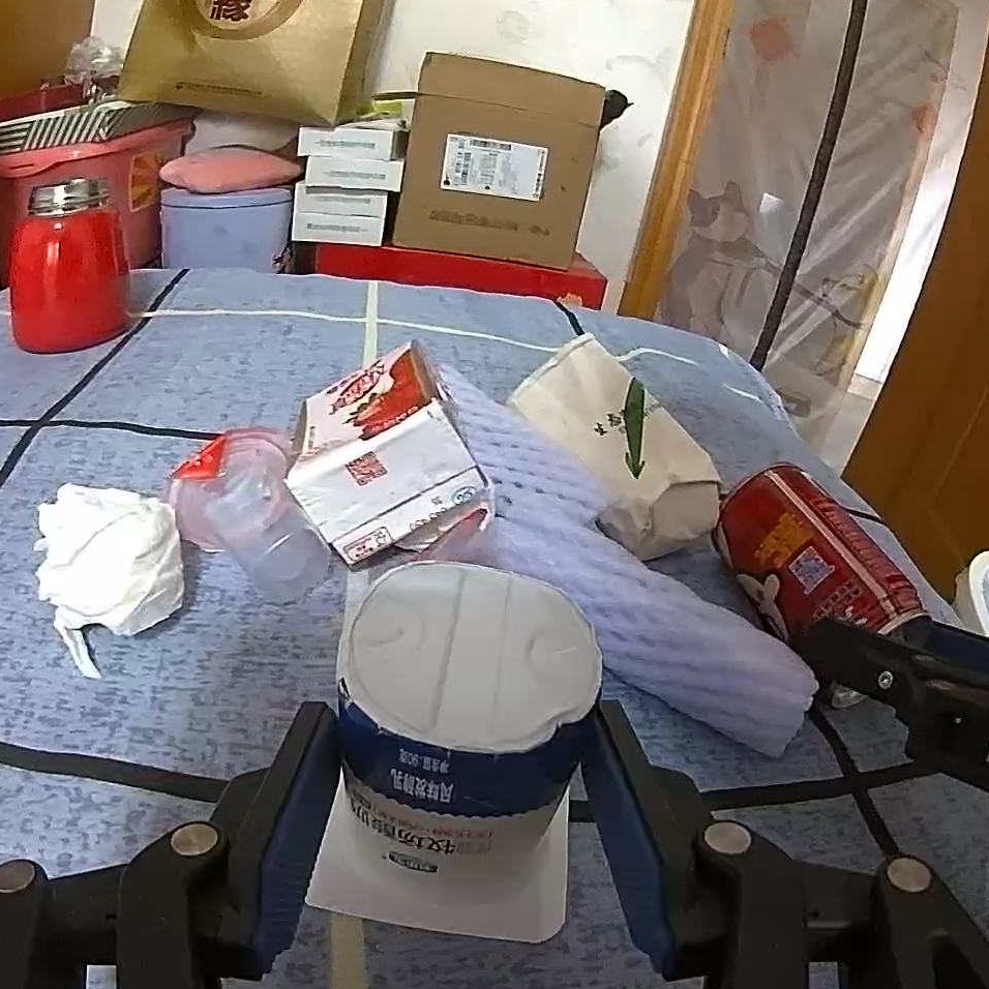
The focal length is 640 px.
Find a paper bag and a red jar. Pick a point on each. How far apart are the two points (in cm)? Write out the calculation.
Paper bag: pixel (657, 477), depth ≈ 23.2 cm
Red jar: pixel (70, 281), depth ≈ 29.4 cm
Gap in the image plane ≈ 32.7 cm
Depth gap = 29.4 - 23.2 = 6.2 cm
Distance = √(gap in the image plane² + depth gap²) = √(32.7² + 6.2²) = 33.3 cm
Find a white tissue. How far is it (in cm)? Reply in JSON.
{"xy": [111, 570], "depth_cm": 15.1}
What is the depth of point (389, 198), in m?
0.717
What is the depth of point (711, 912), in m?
0.066
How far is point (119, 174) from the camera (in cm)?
58.5
